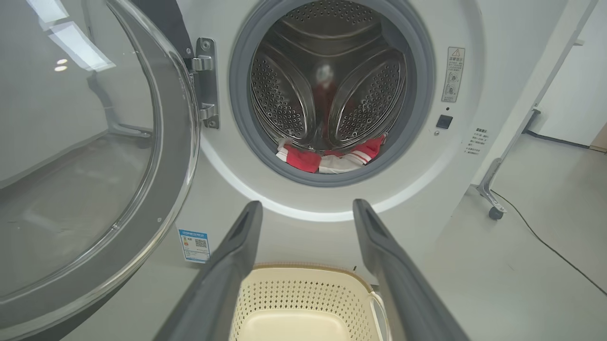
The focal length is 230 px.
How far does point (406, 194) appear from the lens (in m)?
0.42

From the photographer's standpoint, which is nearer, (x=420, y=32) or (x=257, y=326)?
(x=420, y=32)

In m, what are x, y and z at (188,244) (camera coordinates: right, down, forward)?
(-0.258, 0.140, 0.522)

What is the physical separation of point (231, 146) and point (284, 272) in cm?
26.4

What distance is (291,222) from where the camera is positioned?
479 mm

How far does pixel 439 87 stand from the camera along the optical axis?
331 millimetres

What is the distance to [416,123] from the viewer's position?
356 millimetres

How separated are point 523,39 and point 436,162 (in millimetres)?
193

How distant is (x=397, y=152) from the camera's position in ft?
1.28

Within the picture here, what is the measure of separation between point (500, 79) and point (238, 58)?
1.202ft

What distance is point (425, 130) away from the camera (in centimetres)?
36.6

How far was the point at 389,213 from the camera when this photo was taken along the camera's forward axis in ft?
1.48

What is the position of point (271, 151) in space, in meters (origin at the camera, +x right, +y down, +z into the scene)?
(-0.056, -0.054, 0.405)

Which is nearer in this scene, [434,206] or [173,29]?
[173,29]

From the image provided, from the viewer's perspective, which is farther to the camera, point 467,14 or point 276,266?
point 276,266

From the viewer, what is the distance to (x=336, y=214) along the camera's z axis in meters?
0.46

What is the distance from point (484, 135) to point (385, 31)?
0.724 feet

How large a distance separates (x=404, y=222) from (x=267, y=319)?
1.088 feet

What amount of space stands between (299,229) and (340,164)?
16.8 cm

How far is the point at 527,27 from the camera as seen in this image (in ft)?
0.90

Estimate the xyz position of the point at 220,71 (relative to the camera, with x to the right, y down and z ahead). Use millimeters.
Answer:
(-122, -165, 337)
